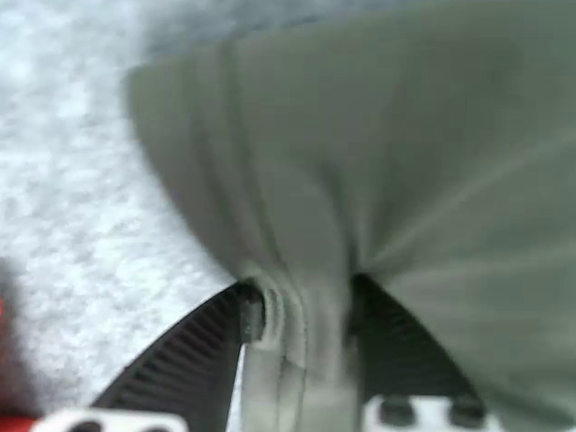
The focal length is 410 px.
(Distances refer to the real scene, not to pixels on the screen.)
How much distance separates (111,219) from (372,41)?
0.068m

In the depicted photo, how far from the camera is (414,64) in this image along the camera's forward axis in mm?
78

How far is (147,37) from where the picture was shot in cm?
7.5

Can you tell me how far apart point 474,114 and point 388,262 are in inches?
1.62

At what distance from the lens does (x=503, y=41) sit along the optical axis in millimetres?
76

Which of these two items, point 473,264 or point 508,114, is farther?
point 473,264

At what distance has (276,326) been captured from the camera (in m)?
0.118

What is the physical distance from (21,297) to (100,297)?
2.0 cm

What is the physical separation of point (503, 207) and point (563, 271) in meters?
0.026

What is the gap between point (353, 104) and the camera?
8.2cm

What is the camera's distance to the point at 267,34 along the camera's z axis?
0.075 metres

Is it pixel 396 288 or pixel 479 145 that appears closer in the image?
pixel 479 145

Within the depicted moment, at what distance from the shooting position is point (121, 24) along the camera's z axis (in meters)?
0.074

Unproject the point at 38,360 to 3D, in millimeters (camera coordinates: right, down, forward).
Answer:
(-74, 43, 124)

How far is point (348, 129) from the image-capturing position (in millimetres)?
84

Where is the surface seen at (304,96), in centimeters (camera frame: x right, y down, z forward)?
(0.3, -2.3, 8.0)

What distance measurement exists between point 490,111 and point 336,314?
0.062 metres

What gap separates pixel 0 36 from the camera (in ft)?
0.240

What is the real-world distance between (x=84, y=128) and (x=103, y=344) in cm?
6.8

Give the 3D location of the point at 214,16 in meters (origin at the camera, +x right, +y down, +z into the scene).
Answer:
(-0.013, -0.036, 0.074)

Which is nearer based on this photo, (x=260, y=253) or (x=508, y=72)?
(x=508, y=72)
